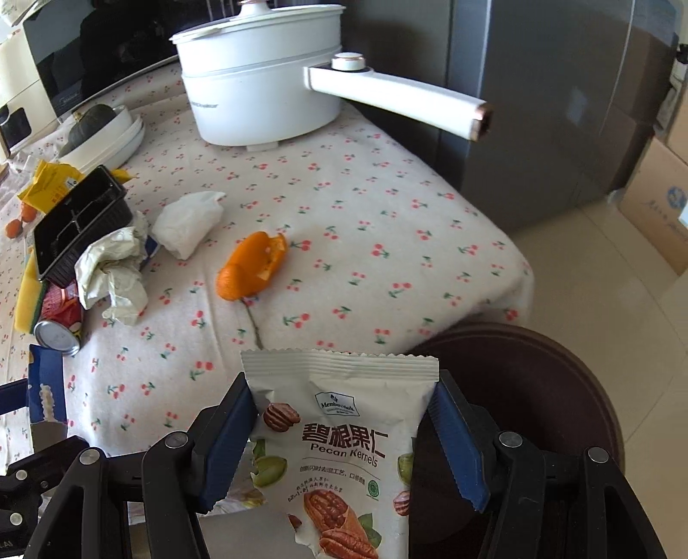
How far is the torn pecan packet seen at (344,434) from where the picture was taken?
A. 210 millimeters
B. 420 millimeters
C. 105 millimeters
C. 105 millimeters
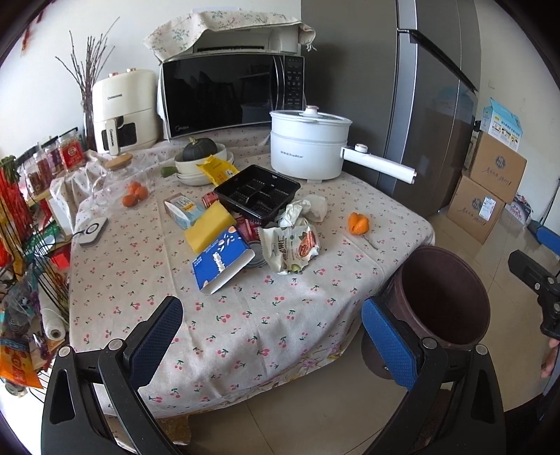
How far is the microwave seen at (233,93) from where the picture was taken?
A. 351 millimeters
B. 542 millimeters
B. 542 millimeters
